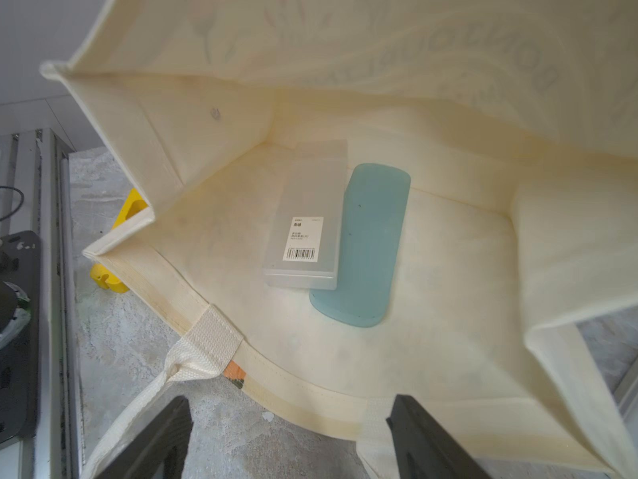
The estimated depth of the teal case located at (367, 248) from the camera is 0.274 m.
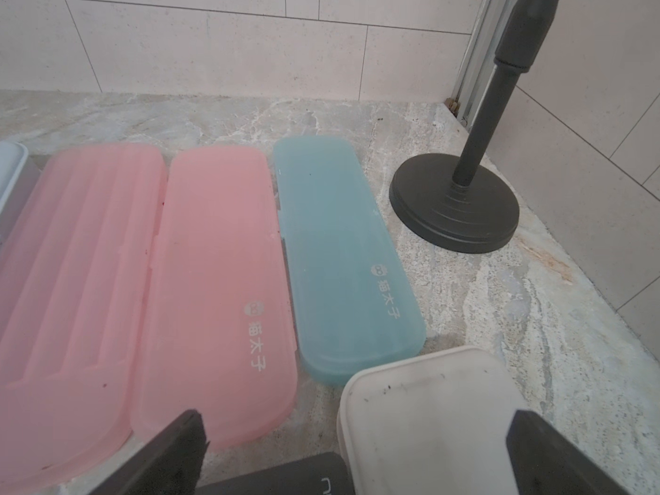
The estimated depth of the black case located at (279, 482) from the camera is 0.127 m.
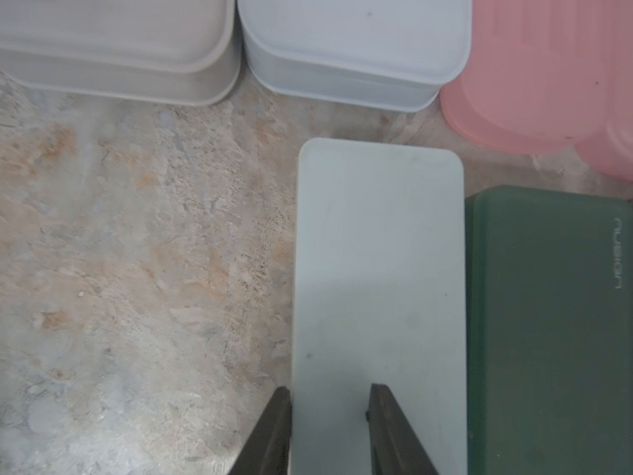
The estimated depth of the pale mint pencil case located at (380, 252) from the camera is 0.096 m.
